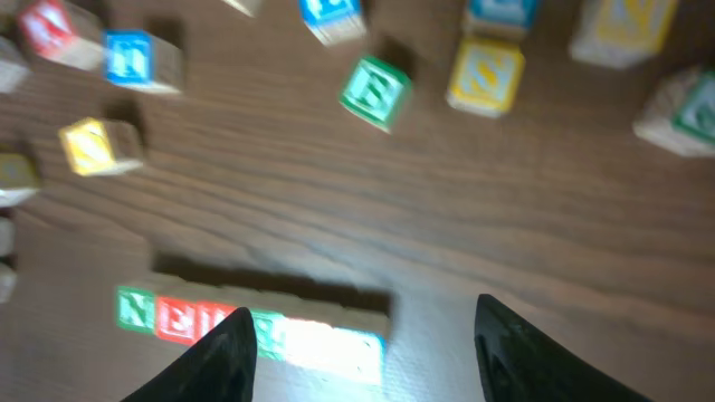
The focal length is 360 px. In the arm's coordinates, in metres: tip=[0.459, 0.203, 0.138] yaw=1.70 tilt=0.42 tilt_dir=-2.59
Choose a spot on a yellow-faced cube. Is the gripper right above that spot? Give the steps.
Yellow-faced cube: pixel (489, 60)
Going straight down, the gripper lands at: (395, 243)
Gap right in the picture ≈ 0.050 m
Gap up in the picture ≈ 0.103 m
Picture right, in the arm's axes = (cos(yaw), sin(yaw)) = (cos(1.70), sin(1.70)) = (-0.129, 0.992)
Picture up, in the arm's axes = (-sin(yaw), cos(yaw)) = (-0.992, -0.129)
Move = gap right * picture right + gap up * picture up = 0.050 * (-0.129, 0.992) + 0.103 * (-0.992, -0.129) = (-0.109, 0.036) m
Target = tip + move = (0.459, 0.203) + (-0.109, 0.036) = (0.350, 0.239) m
Distance to move = sqrt((-0.109)^2 + 0.036^2) = 0.115 m
Lined up (within 0.02 m)? 0.115 >= 0.02, so no
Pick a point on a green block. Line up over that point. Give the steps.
Green block: pixel (135, 299)
Going straight down, the gripper lands at: (395, 243)
Gap right in the picture ≈ -0.170 m
Gap up in the picture ≈ -0.040 m
Picture right, in the arm's axes = (cos(yaw), sin(yaw)) = (cos(1.70), sin(1.70)) = (-0.129, 0.992)
Picture up, in the arm's axes = (-sin(yaw), cos(yaw)) = (-0.992, -0.129)
Move = gap right * picture right + gap up * picture up = -0.170 * (-0.129, 0.992) + (-0.040) * (-0.992, -0.129) = (0.062, -0.163) m
Target = tip + move = (0.459, 0.203) + (0.062, -0.163) = (0.521, 0.040) m
Distance to move = sqrt(0.062^2 + (-0.163)^2) = 0.174 m
Lined up already (within 0.02 m)? 0.174 >= 0.02, so no
